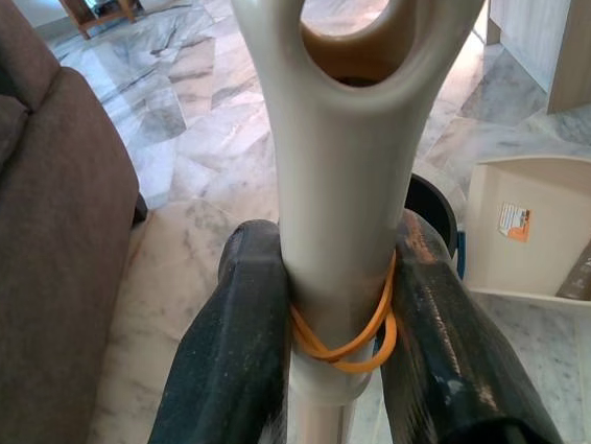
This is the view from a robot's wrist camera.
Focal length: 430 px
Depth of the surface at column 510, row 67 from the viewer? 124.9 cm
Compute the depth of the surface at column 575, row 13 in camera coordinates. 89.5 cm
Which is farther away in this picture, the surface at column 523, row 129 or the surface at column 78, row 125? the surface at column 523, row 129
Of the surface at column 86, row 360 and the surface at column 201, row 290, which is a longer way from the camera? the surface at column 201, row 290
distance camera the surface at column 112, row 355 99.2 cm
